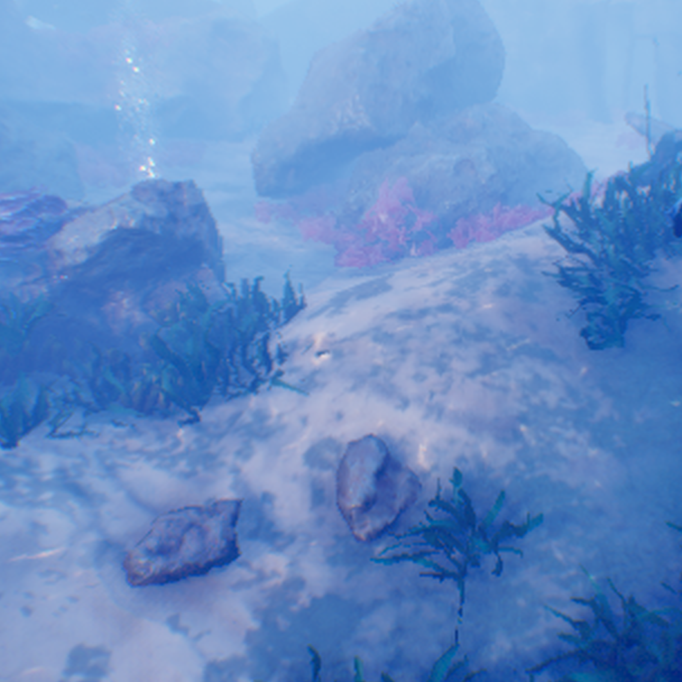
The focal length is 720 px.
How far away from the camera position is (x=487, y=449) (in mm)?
8511

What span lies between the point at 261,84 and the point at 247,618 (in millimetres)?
27900

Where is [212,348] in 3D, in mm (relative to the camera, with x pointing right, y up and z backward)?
(-1669, -57, -10145)

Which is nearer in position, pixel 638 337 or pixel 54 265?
pixel 638 337

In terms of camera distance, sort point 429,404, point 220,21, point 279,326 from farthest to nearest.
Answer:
1. point 220,21
2. point 279,326
3. point 429,404

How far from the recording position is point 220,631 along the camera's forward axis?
742cm

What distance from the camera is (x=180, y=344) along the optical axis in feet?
37.6

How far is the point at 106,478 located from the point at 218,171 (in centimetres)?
1660

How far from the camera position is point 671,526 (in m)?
7.52

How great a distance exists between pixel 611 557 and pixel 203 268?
8402 millimetres

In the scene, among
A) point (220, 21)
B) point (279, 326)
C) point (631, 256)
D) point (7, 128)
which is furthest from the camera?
point (220, 21)

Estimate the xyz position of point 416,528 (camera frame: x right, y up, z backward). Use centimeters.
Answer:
(86, -197, -785)

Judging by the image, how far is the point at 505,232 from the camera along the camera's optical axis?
1572 cm

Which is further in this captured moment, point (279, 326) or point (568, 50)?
point (568, 50)

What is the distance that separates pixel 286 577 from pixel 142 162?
17588 mm

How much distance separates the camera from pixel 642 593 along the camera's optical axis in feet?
23.3

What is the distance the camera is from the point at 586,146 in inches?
1066

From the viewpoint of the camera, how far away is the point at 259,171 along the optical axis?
61.4 feet

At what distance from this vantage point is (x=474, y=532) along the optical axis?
772 cm

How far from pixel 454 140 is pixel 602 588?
45.5 feet

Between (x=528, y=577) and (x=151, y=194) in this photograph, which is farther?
(x=151, y=194)

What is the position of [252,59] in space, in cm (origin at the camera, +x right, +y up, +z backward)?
(-341, 1140, -2877)

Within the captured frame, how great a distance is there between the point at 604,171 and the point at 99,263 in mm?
17987
